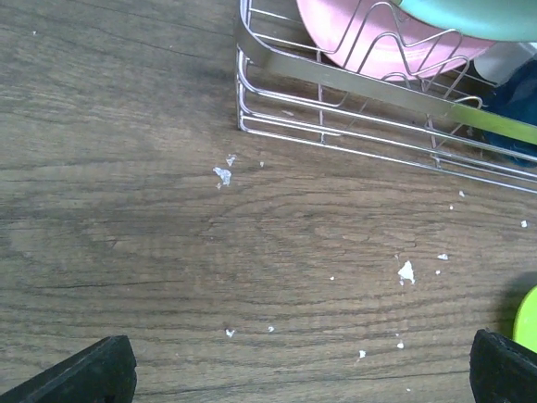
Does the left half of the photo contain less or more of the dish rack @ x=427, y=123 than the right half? less
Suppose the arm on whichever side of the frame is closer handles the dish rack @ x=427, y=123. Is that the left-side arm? no
